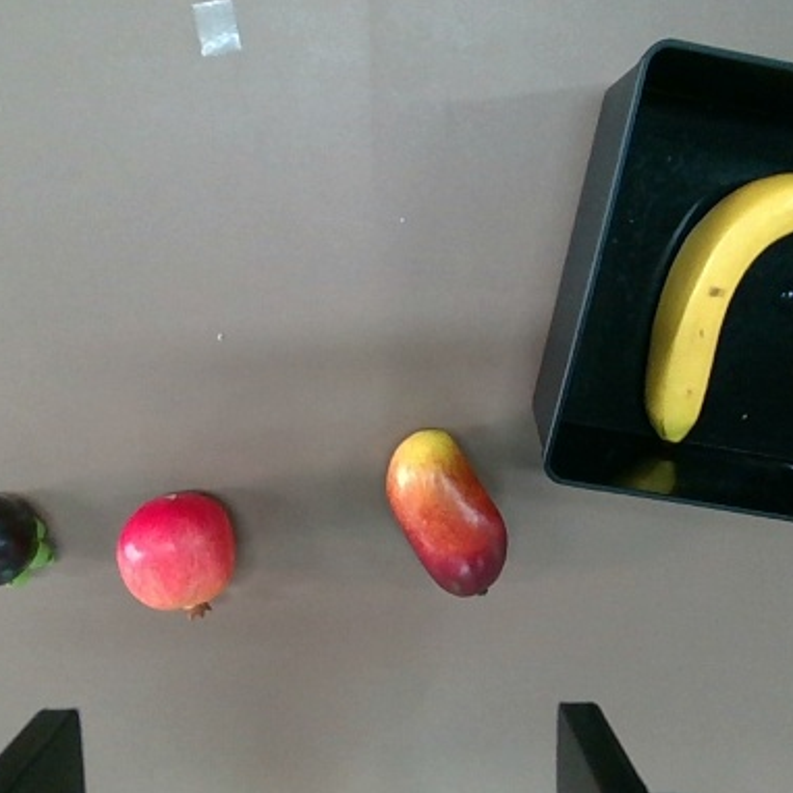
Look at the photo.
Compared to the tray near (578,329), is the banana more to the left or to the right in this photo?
right

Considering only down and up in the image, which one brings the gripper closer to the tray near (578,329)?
up

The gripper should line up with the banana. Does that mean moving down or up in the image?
up

